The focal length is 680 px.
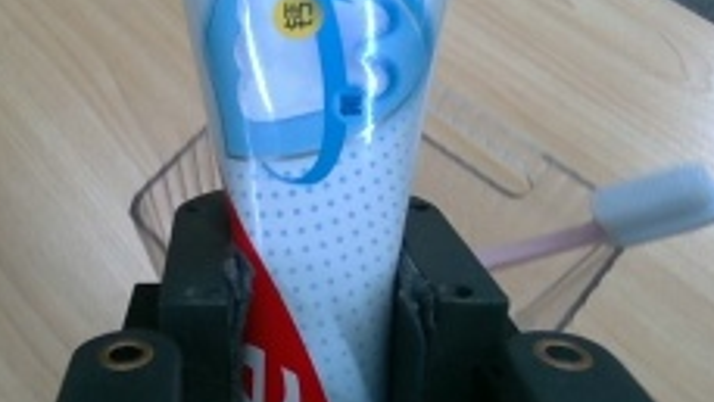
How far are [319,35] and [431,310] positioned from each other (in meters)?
0.03

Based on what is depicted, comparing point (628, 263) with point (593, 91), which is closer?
point (628, 263)

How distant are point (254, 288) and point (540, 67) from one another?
0.33 meters

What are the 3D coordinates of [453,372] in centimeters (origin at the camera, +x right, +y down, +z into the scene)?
(1.0, 1.9, 7.7)

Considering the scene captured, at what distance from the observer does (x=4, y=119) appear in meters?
0.32

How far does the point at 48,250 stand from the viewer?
28.6 centimetres

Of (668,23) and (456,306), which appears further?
(668,23)

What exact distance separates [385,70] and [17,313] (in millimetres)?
248

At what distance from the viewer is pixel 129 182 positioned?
0.31 meters

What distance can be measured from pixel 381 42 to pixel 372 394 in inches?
1.65

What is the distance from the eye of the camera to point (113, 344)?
0.07 metres

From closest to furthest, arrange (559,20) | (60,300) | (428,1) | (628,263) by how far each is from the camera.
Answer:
1. (428,1)
2. (60,300)
3. (628,263)
4. (559,20)

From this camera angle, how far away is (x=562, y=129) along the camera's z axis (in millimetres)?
358

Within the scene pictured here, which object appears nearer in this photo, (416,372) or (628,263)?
(416,372)

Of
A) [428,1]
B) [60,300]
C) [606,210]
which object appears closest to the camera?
[428,1]

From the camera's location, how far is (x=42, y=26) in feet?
1.15

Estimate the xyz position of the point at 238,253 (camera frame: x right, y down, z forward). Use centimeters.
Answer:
(-1.5, 0.7, 8.3)

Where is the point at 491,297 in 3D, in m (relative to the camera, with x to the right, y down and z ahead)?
(0.014, 0.011, 0.077)

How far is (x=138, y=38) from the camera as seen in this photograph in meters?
0.35

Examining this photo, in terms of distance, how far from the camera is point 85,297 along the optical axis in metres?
0.28

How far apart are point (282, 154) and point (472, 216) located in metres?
0.25

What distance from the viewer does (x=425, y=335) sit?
77 millimetres

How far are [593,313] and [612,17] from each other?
182mm
